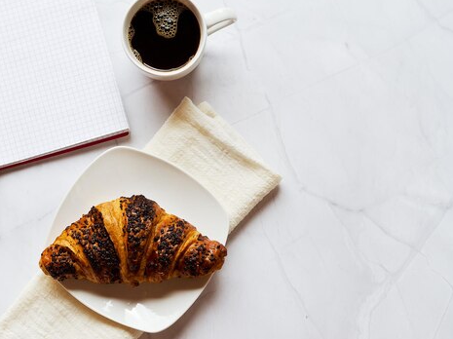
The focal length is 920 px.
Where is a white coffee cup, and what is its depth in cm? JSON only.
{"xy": [204, 23], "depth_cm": 87.5}
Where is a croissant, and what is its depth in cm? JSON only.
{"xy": [132, 245], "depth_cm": 85.0}
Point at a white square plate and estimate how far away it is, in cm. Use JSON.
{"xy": [169, 198], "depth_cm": 90.0}
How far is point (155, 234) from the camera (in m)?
0.860
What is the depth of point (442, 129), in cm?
94.0
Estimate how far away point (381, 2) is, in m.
0.948
